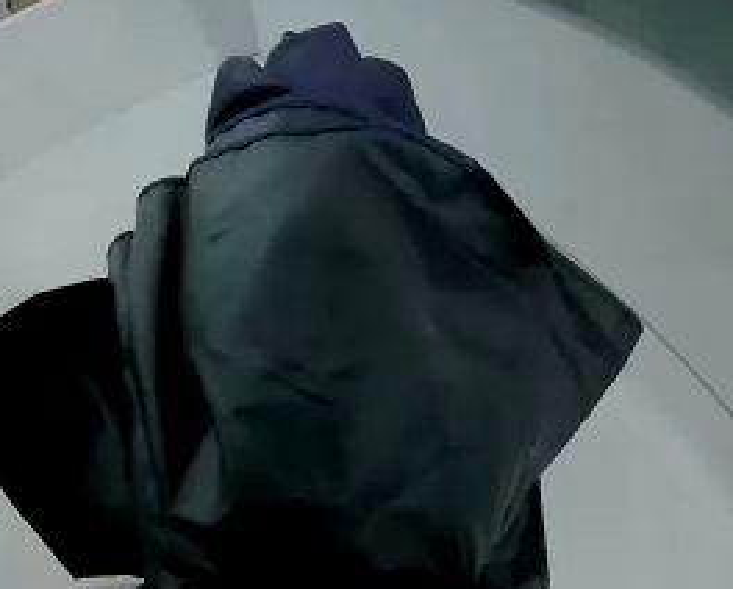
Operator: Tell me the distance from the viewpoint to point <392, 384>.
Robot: 9 cm
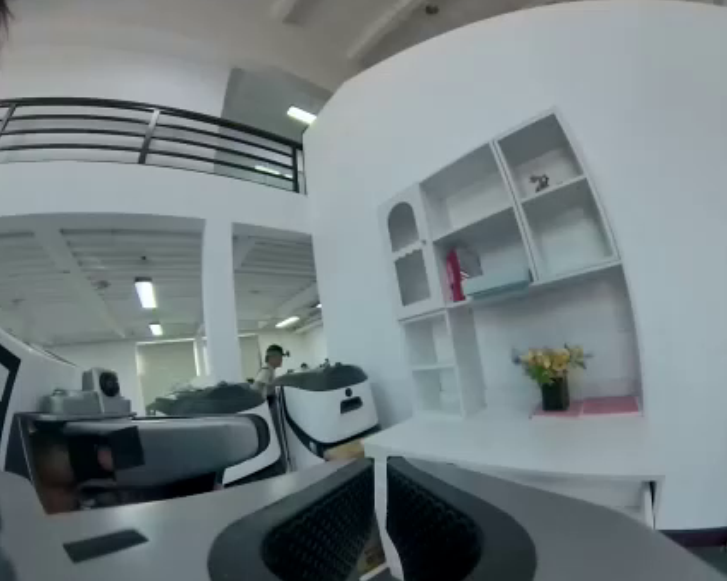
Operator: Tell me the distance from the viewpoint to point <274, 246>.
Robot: 282 cm
